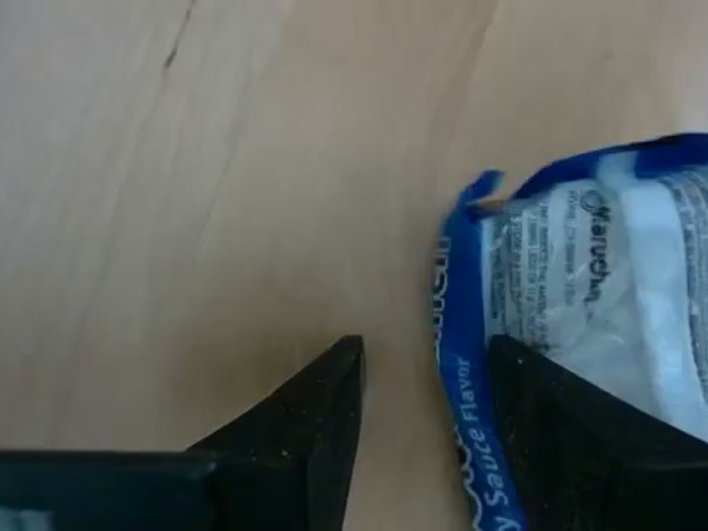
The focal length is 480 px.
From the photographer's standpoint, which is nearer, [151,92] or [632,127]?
[151,92]

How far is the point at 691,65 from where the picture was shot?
0.14m

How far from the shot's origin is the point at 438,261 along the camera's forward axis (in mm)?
109

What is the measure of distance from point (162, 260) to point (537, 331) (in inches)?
3.21

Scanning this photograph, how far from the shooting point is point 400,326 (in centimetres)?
11.7

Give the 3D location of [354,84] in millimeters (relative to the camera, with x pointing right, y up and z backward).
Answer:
(0, 44, -117)

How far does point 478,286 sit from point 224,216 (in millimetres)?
59

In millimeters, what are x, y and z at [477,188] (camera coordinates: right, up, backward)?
(31, 20, -120)

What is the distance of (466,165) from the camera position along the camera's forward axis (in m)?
0.12

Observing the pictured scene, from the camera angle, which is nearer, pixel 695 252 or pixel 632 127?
pixel 695 252

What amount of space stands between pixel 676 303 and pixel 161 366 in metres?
0.11

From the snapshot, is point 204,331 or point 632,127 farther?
point 632,127

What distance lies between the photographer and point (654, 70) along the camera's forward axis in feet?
0.45

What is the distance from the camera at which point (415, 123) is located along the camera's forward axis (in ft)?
0.39

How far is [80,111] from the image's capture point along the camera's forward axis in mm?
104

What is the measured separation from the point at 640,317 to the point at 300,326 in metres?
0.07

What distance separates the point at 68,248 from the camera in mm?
102

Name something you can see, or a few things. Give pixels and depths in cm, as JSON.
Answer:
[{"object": "blue-white Maruchan packet", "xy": [640, 280], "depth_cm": 8.9}]
